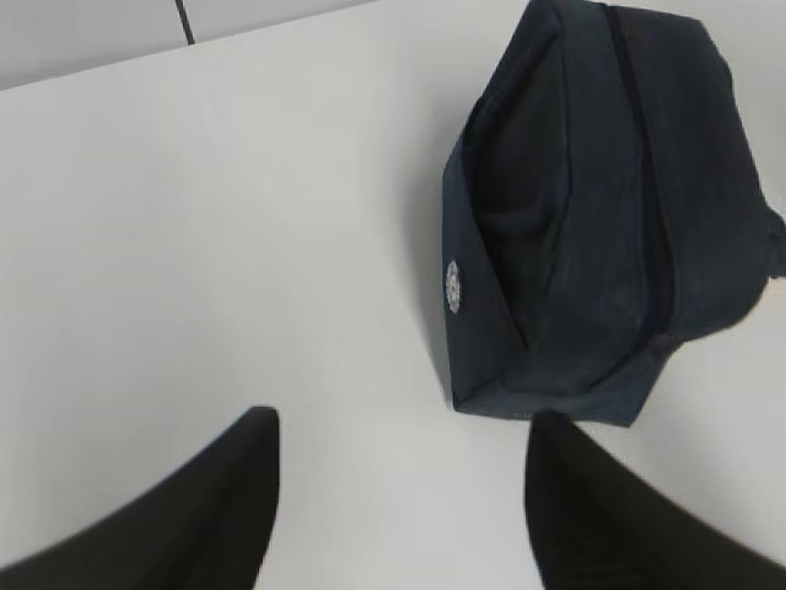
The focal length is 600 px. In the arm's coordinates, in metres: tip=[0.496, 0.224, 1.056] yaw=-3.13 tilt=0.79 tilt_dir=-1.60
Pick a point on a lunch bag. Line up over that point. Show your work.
Lunch bag: pixel (590, 209)
Spot straight below the gripper: (376, 512)
Error right in the picture ≈ 0.093 m
Error up in the picture ≈ 0.123 m
Picture right, in the arm's axes = (cos(yaw), sin(yaw)) = (cos(-3.13), sin(-3.13)) = (-1.000, -0.012)
Picture up, in the arm's axes = (-sin(yaw), cos(yaw)) = (0.012, -1.000)
Move = error right · picture right + error up · picture up = 0.093 · (-1.000, -0.012) + 0.123 · (0.012, -1.000) = (-0.092, -0.124) m
Target = tip + move = (0.496, 0.224) + (-0.092, -0.124) = (0.404, 0.100) m
Distance to move = √((-0.092)² + (-0.124)²) = 0.154 m
Lined up to begin with (within 0.02 m)? 0.154 ≥ 0.02, so no
